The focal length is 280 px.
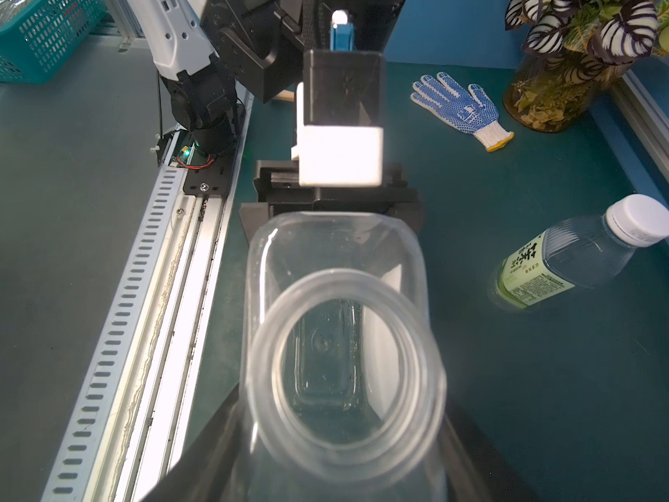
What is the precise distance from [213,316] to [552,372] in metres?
0.452

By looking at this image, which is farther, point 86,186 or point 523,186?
point 523,186

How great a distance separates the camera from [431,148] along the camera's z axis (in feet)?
1.759

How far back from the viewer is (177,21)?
312 millimetres

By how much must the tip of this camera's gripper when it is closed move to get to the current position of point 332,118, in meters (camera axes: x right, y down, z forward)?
(-0.004, -0.092, 0.004)

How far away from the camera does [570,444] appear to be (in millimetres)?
349

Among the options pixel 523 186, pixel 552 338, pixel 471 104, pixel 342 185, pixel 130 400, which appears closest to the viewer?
pixel 342 185

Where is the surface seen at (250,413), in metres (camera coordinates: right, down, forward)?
(-0.019, 0.035, 0.066)

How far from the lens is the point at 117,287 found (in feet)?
1.268

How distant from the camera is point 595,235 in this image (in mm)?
270

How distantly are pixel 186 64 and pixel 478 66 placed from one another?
645 millimetres

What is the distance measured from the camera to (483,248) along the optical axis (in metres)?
0.453

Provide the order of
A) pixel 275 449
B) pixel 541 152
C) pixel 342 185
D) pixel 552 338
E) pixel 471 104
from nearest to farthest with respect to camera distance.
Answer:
pixel 275 449
pixel 342 185
pixel 552 338
pixel 541 152
pixel 471 104

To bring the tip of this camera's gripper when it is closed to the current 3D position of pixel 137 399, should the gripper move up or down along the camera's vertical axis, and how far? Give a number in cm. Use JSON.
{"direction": "down", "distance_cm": 11.6}

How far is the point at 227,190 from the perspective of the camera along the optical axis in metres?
0.455

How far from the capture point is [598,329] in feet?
1.345

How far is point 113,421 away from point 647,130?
92.3 cm

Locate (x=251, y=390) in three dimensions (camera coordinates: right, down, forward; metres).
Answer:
(-0.019, 0.030, 0.065)

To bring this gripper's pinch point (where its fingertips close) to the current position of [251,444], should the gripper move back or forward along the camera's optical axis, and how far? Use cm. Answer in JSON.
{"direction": "back", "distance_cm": 3.1}

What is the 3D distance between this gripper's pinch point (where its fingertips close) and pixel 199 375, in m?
0.320

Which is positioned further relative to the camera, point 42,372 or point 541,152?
point 541,152

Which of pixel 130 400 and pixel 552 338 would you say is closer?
pixel 130 400

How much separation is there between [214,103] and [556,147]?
639 mm

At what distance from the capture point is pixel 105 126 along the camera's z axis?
1.650ft

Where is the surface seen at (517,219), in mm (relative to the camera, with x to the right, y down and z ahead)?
(308, -51, 480)

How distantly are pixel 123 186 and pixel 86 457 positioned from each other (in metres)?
0.348

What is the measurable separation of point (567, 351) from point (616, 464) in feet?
0.378
